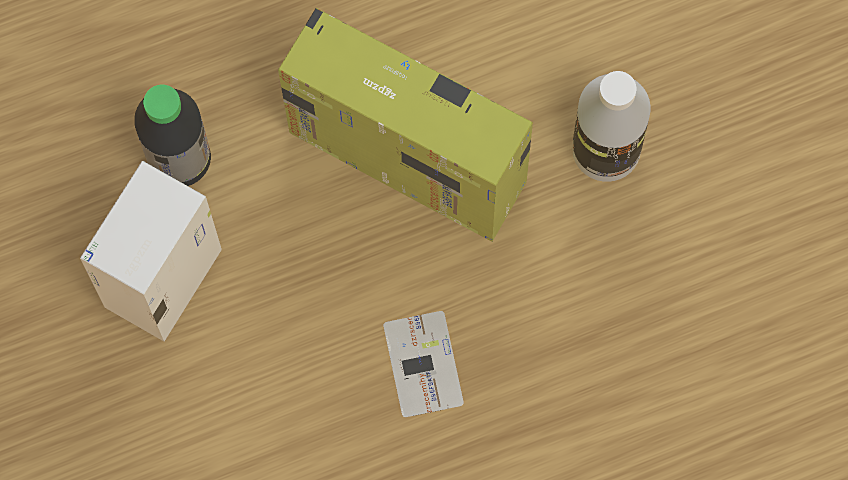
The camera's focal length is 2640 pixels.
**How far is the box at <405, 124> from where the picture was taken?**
216 cm.

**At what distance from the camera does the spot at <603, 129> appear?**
221 cm.

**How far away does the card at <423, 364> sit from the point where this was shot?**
228 cm.

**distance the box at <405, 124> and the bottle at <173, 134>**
20 cm.

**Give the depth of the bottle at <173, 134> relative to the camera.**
221 cm.

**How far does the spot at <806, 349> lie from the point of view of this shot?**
228 cm.

